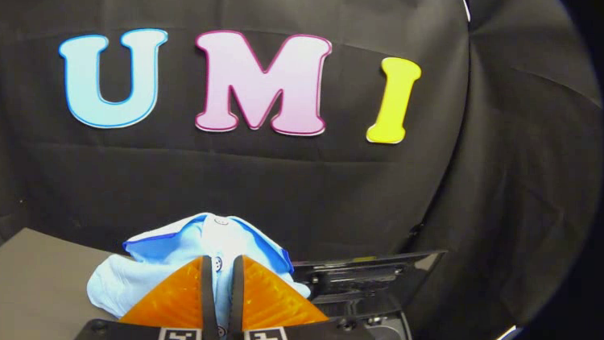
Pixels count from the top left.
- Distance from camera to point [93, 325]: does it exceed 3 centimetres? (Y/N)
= Y.
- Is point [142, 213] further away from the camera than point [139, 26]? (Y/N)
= Y.
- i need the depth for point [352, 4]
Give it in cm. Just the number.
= 63.9
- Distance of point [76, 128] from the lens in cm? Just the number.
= 54.8
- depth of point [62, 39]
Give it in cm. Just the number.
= 42.0
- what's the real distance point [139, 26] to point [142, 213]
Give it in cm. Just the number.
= 65.2
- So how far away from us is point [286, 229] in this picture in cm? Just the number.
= 85.2
